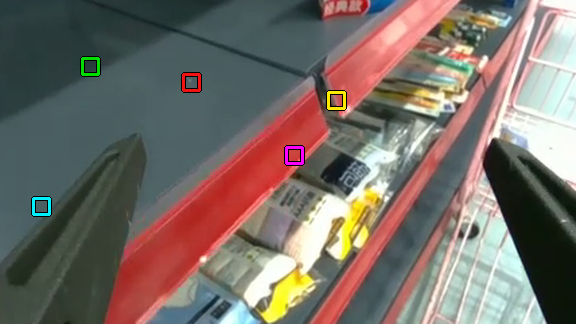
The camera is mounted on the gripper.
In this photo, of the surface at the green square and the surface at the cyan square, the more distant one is the surface at the green square.
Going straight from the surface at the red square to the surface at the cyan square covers 138 mm.
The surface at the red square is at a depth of 327 mm.
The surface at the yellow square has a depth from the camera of 340 mm.
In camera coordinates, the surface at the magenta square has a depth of 314 mm.
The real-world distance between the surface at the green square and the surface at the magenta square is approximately 182 mm.
